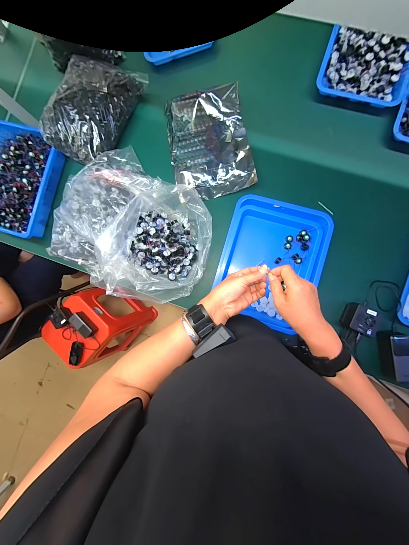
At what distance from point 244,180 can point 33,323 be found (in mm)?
1212

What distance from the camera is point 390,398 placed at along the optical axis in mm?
1200

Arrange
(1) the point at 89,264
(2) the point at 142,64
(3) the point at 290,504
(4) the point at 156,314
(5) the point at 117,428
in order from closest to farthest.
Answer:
(3) the point at 290,504 → (5) the point at 117,428 → (1) the point at 89,264 → (2) the point at 142,64 → (4) the point at 156,314

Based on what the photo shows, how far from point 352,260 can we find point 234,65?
2.826 ft

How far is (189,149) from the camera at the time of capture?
600mm

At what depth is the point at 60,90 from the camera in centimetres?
56.6

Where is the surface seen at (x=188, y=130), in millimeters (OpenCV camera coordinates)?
(-52, -455, 580)

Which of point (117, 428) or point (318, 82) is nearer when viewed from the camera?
point (117, 428)

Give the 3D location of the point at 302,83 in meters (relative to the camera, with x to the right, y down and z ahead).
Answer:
(0.325, -0.630, 0.602)

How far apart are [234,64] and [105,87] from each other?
17.76 inches

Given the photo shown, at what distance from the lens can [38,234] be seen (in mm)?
652

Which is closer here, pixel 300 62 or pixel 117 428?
pixel 117 428

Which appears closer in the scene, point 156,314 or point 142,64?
point 142,64

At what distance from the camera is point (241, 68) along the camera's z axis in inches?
25.33

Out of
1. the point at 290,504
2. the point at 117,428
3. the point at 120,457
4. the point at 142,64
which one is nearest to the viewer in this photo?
the point at 290,504

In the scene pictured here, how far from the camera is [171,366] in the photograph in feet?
0.937

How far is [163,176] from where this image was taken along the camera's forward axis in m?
0.852

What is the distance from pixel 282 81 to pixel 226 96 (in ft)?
0.706

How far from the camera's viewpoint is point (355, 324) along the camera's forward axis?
0.519m

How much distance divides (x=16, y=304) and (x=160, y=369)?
942 mm

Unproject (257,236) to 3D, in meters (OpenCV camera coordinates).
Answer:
(0.174, -0.121, 0.597)

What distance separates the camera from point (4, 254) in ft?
2.793

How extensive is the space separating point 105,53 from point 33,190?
0.538 metres
